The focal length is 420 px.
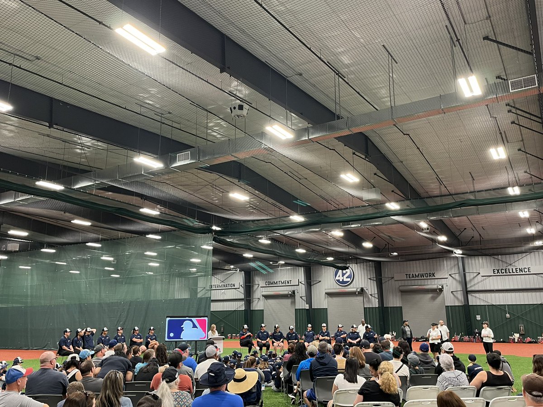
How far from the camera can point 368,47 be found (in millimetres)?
8859

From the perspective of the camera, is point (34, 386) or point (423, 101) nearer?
point (34, 386)

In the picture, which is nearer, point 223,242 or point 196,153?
point 196,153

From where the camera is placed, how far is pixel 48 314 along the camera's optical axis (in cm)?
2091

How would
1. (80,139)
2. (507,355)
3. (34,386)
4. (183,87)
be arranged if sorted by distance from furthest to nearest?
(507,355), (80,139), (183,87), (34,386)

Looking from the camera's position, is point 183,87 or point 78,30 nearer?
point 78,30

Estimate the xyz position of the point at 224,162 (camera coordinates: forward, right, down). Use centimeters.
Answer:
(1223, -136, -120)

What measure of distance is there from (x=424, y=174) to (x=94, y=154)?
11720 mm

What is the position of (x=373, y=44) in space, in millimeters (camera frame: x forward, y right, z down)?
(8789, 2136, -3306)

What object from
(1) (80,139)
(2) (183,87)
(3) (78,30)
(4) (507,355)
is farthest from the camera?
(4) (507,355)

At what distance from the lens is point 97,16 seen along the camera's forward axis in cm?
755

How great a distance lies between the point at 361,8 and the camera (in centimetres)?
773

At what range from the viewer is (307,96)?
10.8 meters

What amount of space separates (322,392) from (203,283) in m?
11.2

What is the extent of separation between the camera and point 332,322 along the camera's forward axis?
31172mm

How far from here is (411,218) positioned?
17484mm

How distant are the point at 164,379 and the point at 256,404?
8.58 ft

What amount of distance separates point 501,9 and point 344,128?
377 cm

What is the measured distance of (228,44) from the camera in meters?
8.59

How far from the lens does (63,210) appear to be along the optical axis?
1609 cm

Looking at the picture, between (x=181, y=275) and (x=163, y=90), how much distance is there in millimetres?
9313

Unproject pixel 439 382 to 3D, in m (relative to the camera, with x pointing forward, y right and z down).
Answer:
(6.00, 2.38, 2.55)

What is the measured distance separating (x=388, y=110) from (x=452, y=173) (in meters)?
7.56
